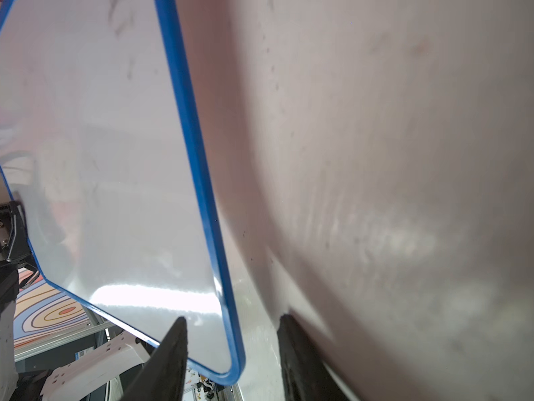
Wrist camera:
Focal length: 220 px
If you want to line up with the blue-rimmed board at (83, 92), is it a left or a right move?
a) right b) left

b) left

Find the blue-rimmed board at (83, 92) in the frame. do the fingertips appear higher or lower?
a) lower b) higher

a) lower

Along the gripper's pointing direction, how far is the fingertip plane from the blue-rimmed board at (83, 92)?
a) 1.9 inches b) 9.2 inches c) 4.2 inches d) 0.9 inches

a) 1.9 inches

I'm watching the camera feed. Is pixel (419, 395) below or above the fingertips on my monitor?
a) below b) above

a) below

